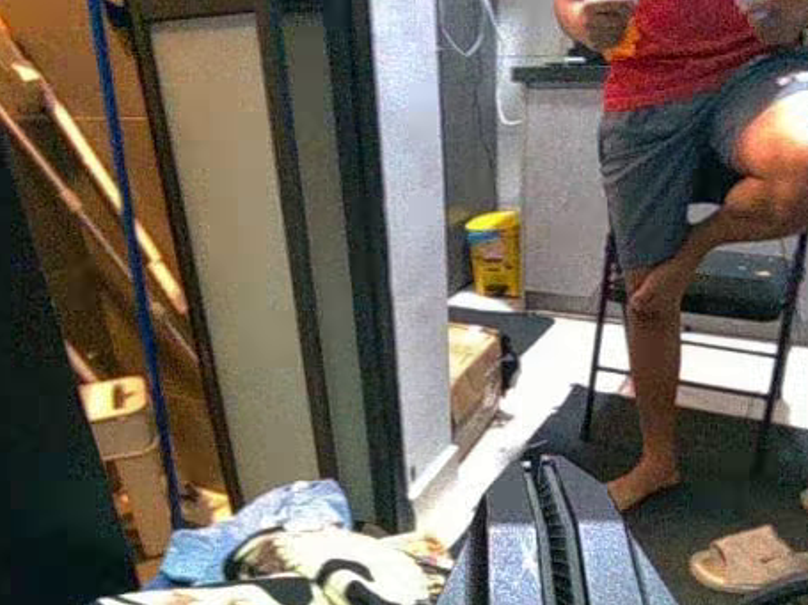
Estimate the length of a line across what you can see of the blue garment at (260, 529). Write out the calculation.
Actual size: about 13.3 cm
Edge pixels: (159, 572), (343, 495)
Apparent size = sqrt((343 - 159)^2 + (572 - 495)^2) = 199 px
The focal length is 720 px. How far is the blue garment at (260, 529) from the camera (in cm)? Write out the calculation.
Distance from the camera = focal length * actual size / apparent size = 720 * 13.3 / 199 = 48.1 cm
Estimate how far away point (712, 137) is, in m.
1.14
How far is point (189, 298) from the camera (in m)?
1.13
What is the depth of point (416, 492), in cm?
130.5
